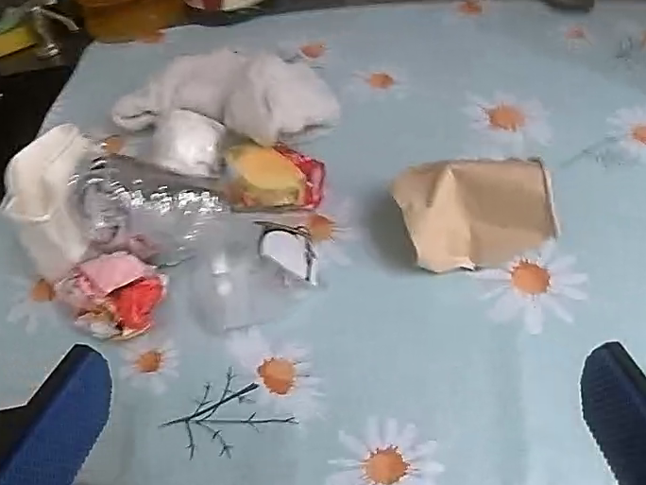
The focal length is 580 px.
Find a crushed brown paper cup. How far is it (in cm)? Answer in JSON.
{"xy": [469, 211], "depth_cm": 30.2}
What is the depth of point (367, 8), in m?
0.520
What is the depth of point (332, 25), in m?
0.508
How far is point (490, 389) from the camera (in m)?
0.274
